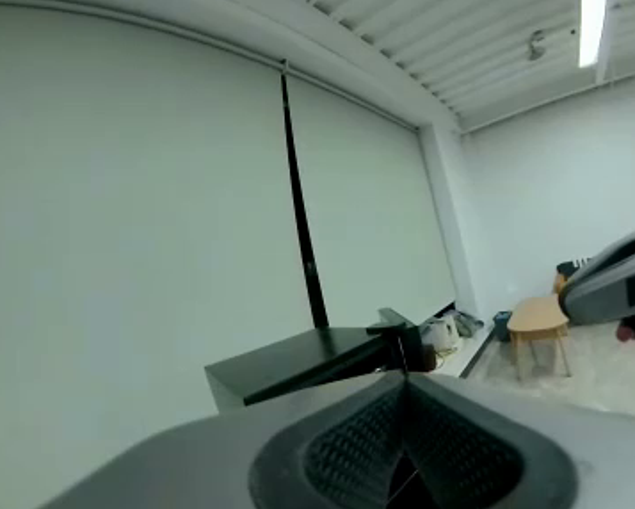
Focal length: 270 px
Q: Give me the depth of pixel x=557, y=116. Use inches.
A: 84.6 inches
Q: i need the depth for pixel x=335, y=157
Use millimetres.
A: 1846 millimetres
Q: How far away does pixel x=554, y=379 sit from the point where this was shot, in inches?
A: 54.6 inches
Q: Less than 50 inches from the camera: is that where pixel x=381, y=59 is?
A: No
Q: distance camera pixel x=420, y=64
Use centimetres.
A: 212.1 centimetres
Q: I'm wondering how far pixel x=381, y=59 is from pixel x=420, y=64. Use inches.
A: 18.5 inches
